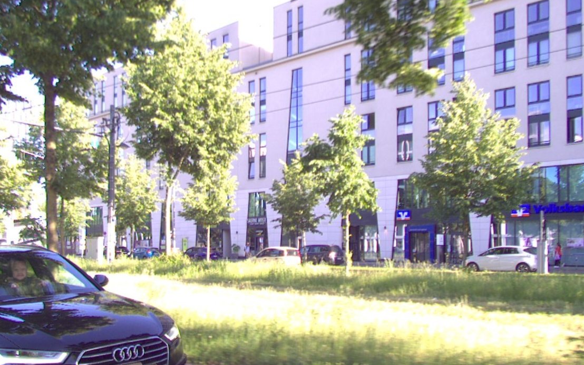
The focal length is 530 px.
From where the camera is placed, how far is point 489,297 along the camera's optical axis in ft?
43.7

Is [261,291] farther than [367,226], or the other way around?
[367,226]

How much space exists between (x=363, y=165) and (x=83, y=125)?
21.1 metres

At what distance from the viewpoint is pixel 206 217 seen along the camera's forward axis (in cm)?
3949

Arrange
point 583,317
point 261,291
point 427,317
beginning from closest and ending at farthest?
point 427,317, point 583,317, point 261,291

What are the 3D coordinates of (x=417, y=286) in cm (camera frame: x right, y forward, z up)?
(352, 1498, -286)

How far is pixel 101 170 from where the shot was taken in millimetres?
31014

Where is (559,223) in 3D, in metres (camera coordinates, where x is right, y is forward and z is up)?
(18.56, 38.00, -2.90)

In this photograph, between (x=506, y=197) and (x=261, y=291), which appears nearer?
(x=261, y=291)

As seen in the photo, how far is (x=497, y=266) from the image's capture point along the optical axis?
29152mm

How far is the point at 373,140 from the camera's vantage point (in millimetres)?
19440

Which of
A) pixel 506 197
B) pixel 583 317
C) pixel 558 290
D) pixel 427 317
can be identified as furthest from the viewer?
pixel 506 197

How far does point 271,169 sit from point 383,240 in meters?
14.4

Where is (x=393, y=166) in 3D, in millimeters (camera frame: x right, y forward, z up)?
(8573, 45697, 1249)

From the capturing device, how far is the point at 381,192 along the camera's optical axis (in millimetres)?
18351

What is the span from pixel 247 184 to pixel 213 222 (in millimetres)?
17446

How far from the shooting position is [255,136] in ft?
83.7

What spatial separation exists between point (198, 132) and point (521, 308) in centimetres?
1712

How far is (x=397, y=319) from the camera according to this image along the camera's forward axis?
932 cm

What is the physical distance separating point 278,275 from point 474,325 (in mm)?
10106

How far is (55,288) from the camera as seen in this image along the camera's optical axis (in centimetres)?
554

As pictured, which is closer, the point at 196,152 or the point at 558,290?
the point at 558,290

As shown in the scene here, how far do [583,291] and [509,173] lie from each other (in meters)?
14.6
